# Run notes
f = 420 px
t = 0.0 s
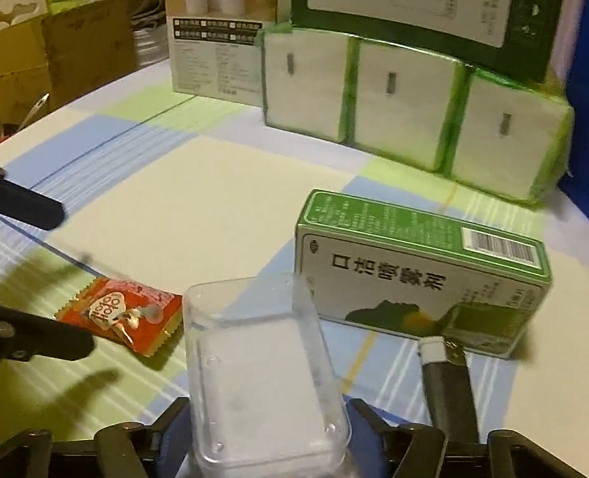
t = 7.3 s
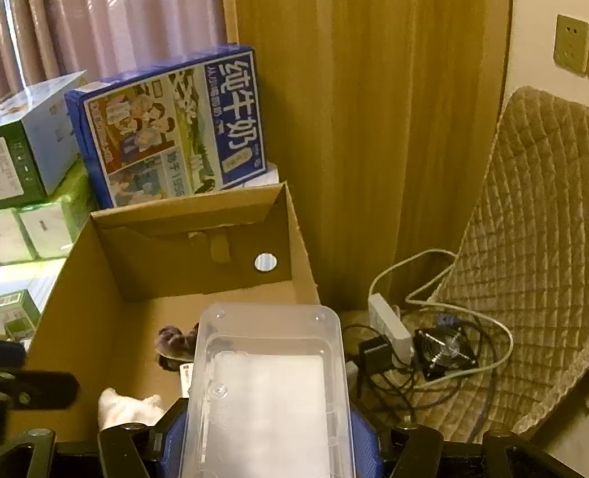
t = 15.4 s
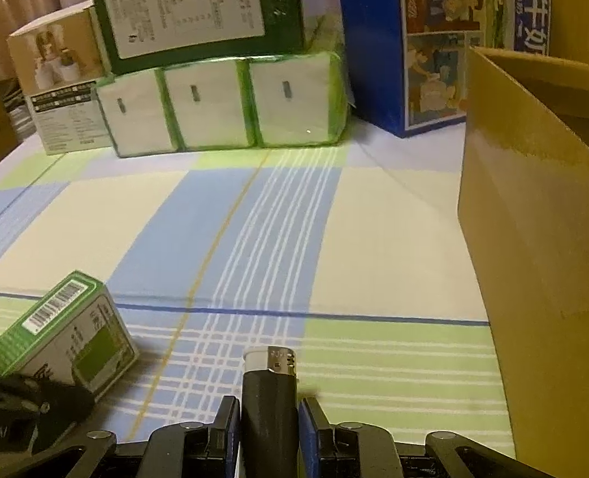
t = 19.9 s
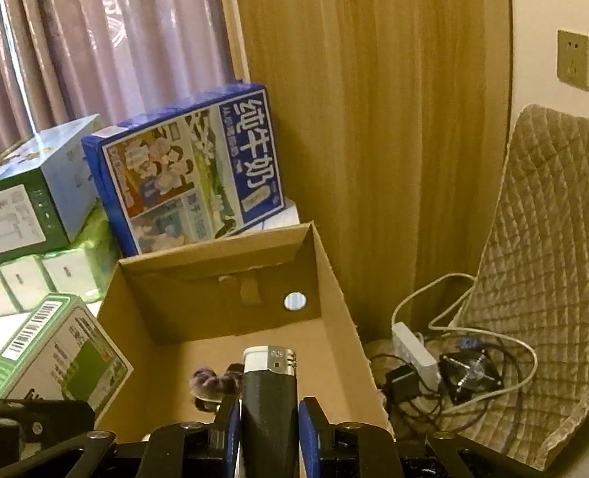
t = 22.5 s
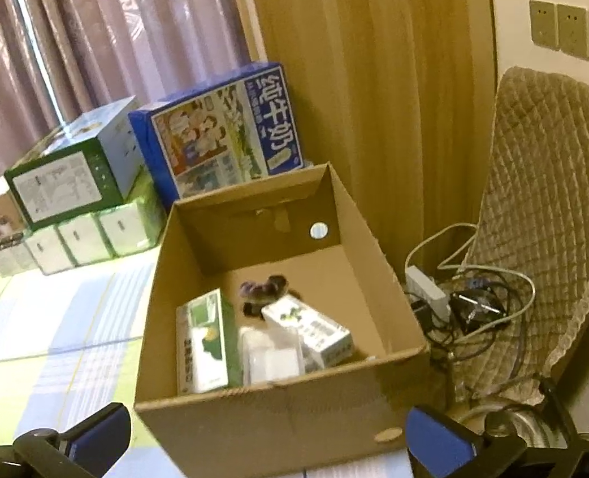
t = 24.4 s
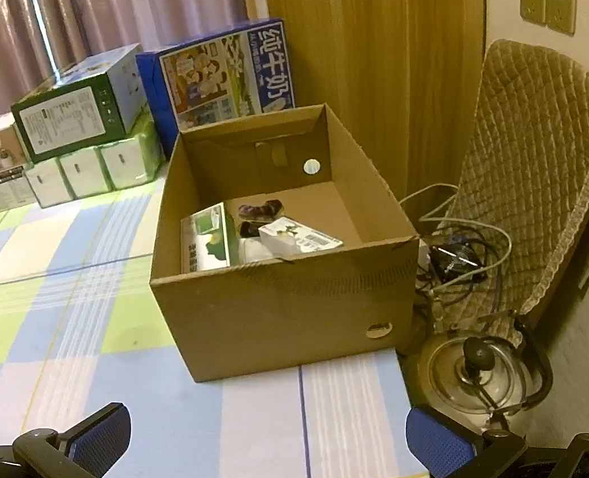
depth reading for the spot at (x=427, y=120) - 1012 mm.
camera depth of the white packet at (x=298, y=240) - 484 mm.
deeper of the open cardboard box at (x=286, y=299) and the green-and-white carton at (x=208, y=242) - The green-and-white carton.
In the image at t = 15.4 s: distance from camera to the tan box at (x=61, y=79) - 436 mm.
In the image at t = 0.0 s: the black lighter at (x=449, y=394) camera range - 166 mm.
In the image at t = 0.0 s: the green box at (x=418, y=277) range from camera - 179 mm.
